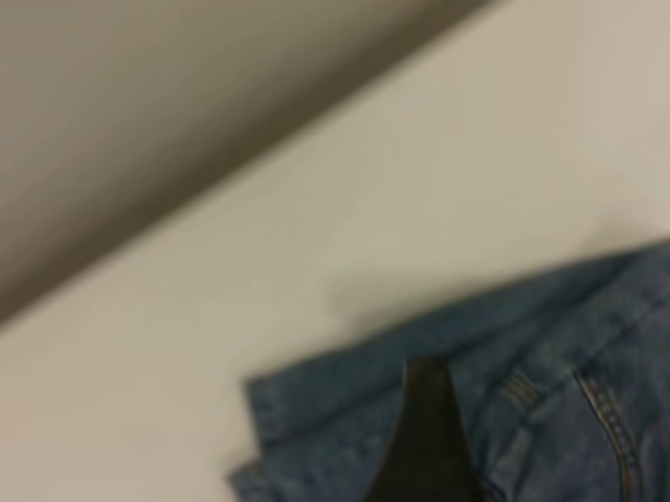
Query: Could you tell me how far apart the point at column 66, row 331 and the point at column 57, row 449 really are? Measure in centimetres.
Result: 7.0 cm
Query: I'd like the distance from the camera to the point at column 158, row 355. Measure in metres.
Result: 0.391 m
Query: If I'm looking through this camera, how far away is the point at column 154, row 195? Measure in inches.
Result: 16.8 in
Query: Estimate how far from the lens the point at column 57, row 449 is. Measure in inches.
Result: 15.2 in
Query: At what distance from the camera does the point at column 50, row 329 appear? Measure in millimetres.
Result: 398 mm
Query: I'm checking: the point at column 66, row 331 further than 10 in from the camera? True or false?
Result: true
